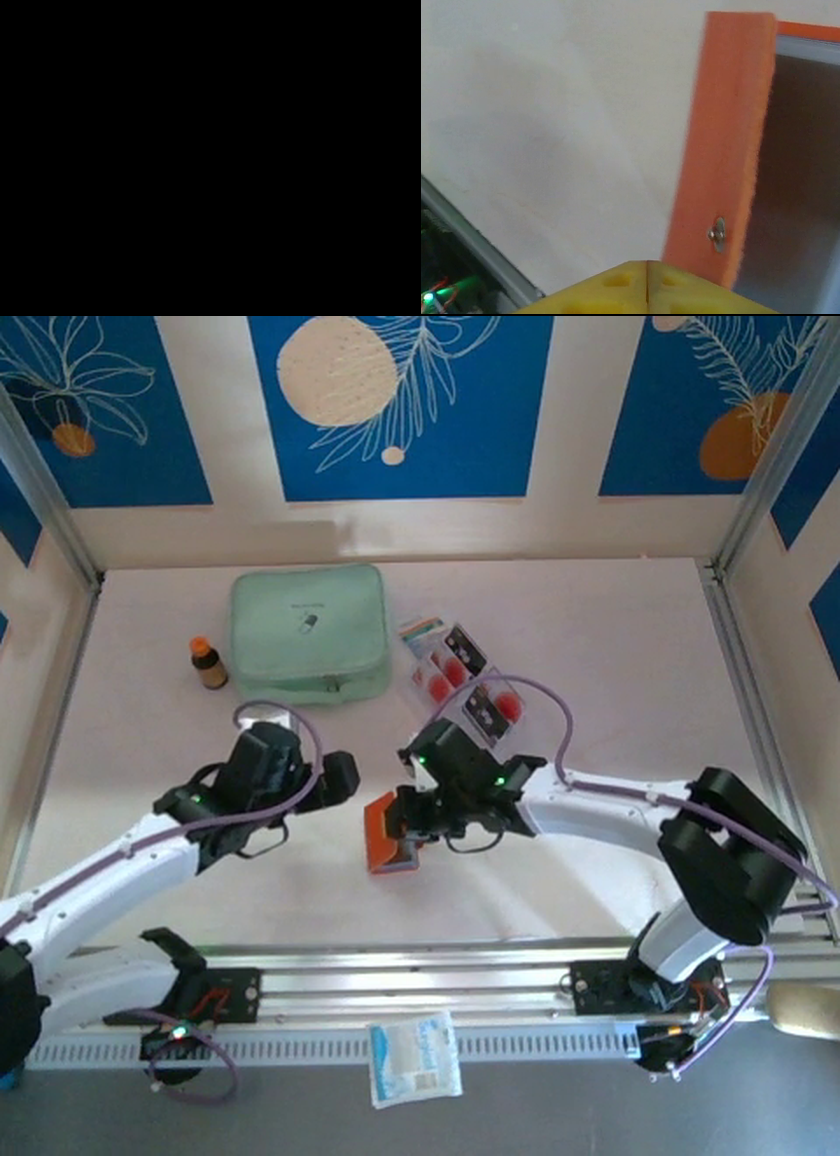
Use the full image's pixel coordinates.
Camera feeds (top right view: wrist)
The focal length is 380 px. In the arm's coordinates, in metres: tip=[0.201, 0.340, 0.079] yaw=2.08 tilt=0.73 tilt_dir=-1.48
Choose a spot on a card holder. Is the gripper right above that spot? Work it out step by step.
Card holder: at (818, 174)
Going straight down, the gripper lands at: (730, 226)
Gap right in the image ≈ 0.022 m
Gap up in the image ≈ 0.020 m
Image right, in the arm's axes = (cos(yaw), sin(yaw)) = (cos(2.08), sin(2.08)) = (-0.487, 0.873)
Image up, in the arm's axes = (-sin(yaw), cos(yaw)) = (-0.873, -0.487)
Move = gap right × image right + gap up × image up = 0.022 × (-0.487, 0.873) + 0.020 × (-0.873, -0.487) = (-0.028, 0.009) m
Goal = tip + move = (0.201, 0.340) + (-0.028, 0.009) = (0.173, 0.349) m
Distance to move = √((-0.028)² + 0.009²) = 0.029 m
Lined up (within 0.02 m)? 0.029 ≥ 0.02, so no
